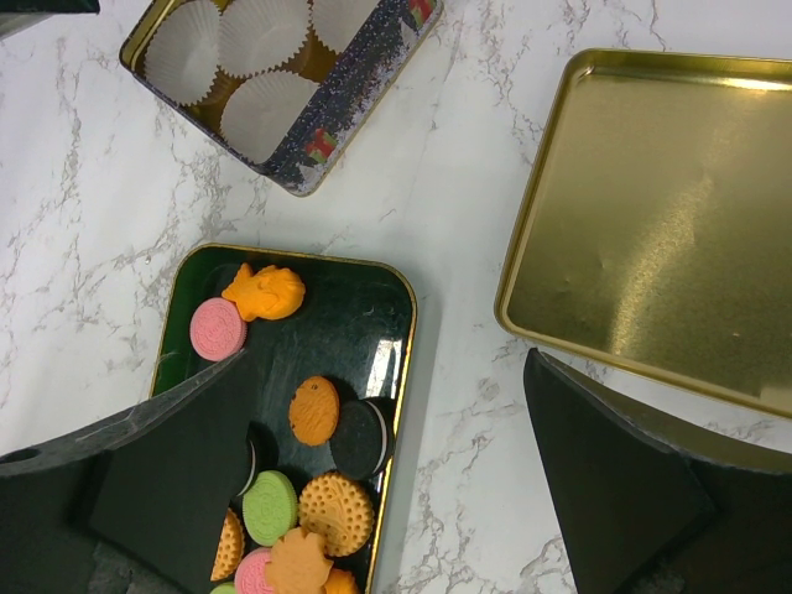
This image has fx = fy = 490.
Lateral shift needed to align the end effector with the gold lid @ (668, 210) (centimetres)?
right: 15 cm
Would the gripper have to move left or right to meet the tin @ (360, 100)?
left
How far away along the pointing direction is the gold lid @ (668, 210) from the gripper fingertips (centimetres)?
12 cm
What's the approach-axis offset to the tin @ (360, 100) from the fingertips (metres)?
0.22 m
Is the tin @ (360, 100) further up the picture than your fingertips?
yes
